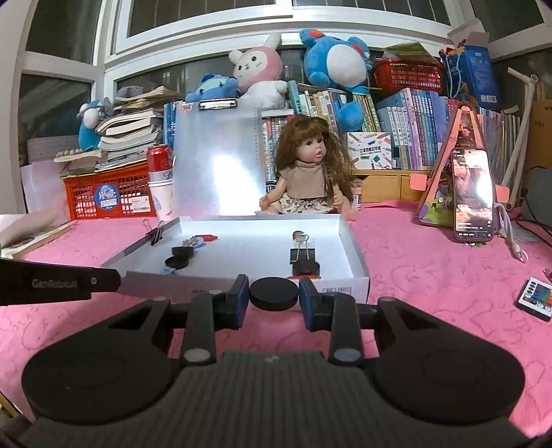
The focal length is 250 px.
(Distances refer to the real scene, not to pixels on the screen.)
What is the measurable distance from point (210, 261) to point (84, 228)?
469 mm

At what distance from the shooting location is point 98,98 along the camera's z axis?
0.781 metres

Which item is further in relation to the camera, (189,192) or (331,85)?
(331,85)

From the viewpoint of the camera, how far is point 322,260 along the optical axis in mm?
340

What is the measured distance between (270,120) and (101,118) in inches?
22.33

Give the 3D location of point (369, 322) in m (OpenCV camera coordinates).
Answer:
(0.036, 0.039, 0.087)

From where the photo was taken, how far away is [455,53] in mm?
532

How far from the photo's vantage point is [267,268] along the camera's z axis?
327 mm

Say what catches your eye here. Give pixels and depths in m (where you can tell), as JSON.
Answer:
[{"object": "black disc", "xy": [274, 294], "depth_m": 0.130}, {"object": "remote", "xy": [536, 298]}, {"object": "phone", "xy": [473, 193], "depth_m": 0.350}, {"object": "box", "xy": [345, 286]}]

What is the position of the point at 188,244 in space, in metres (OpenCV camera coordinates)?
(-0.133, 0.041, 0.392)

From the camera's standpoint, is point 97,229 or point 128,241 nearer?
point 128,241

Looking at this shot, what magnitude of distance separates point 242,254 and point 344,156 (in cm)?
34.3

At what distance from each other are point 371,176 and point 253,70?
1.474 feet

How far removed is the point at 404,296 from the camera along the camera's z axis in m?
0.243

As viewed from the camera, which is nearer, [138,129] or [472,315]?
[472,315]

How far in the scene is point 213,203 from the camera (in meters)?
0.589

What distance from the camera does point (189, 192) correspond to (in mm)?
588

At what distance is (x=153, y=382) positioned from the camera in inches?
1.70
